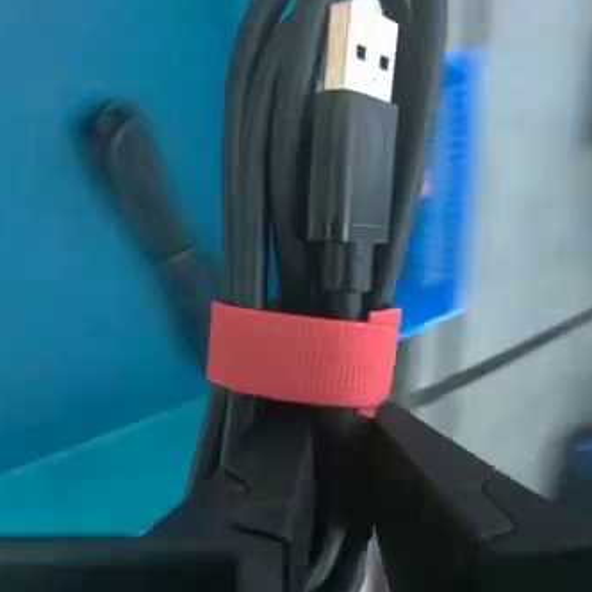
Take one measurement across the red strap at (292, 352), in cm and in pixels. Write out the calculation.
Actual size ~ 2.9 cm
Edges: (210, 344), (394, 362)
Apparent size = sqrt((394 - 210)**2 + (362 - 344)**2) = 185 px
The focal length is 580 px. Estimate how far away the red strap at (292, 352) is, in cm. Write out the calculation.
Depth = focal length * actual size / apparent size = 580 * 2.9 / 185 = 9.1 cm
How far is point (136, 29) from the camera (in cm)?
24.8
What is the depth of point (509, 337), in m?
2.08
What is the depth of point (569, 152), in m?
2.07
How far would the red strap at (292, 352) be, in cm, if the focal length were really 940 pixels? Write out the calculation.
Depth = focal length * actual size / apparent size = 940 * 2.9 / 185 = 14.7 cm
